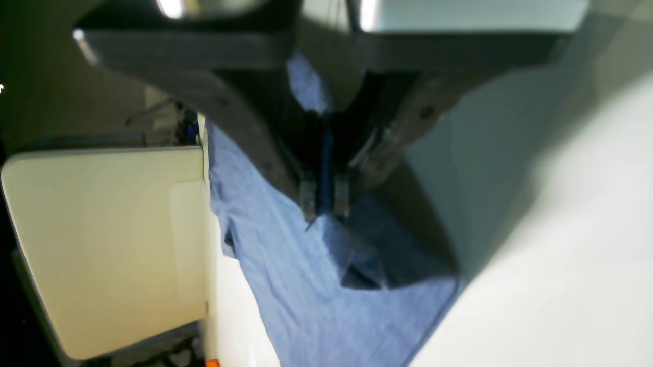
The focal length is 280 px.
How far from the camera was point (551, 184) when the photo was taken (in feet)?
0.279

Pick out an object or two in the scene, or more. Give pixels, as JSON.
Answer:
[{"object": "t-shirt", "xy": [306, 285]}]
